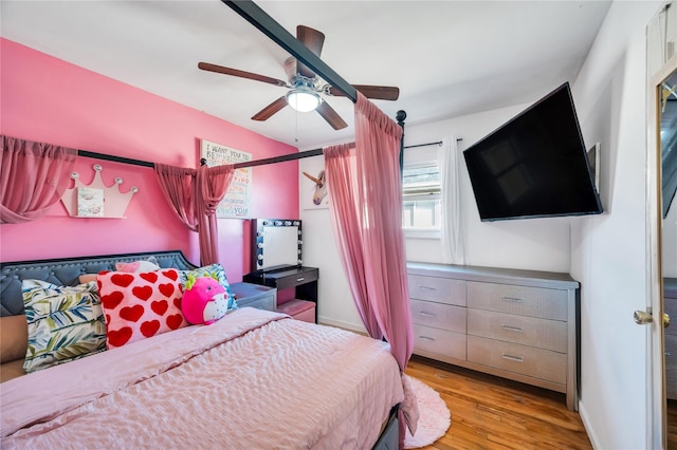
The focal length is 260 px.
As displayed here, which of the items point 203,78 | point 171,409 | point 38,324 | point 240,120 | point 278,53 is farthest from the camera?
point 240,120

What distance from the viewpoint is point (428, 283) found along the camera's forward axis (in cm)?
253

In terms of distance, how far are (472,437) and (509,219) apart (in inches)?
64.5

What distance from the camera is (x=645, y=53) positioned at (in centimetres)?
101

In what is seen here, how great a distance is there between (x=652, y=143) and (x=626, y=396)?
3.64ft

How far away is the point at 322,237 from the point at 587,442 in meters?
2.99

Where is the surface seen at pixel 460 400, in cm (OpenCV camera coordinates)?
(97, 139, 204)

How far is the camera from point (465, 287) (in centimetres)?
235

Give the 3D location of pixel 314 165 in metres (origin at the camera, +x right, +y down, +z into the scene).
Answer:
(-0.35, -0.87, 3.76)

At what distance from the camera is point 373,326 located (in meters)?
1.62

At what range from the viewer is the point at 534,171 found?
70.7 inches

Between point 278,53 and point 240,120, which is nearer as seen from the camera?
point 278,53

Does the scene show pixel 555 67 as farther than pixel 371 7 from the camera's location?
Yes

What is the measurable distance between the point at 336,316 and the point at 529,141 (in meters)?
2.92

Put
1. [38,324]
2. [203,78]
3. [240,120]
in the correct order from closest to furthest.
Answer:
[38,324], [203,78], [240,120]

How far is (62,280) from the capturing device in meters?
1.72

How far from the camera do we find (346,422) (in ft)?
3.29

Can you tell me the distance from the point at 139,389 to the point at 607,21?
299 centimetres

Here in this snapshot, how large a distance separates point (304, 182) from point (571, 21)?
120 inches

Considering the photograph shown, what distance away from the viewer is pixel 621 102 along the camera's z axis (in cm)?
125

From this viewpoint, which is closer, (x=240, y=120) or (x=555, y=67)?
(x=555, y=67)

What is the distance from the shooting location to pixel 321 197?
3.66 m

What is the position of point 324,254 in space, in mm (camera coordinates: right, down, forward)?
(-204, 415, 3680)
